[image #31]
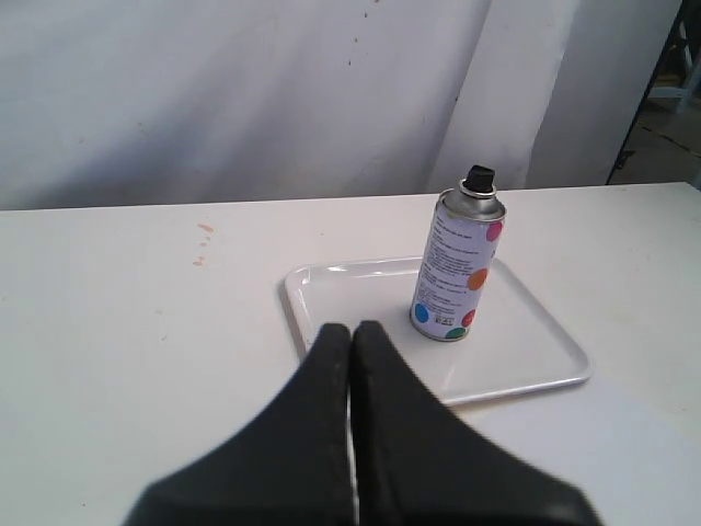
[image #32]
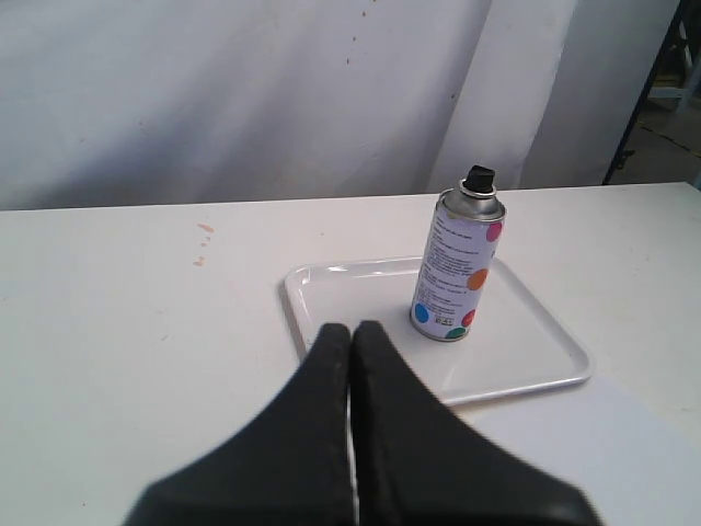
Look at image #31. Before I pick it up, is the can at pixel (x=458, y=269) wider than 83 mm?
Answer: No.
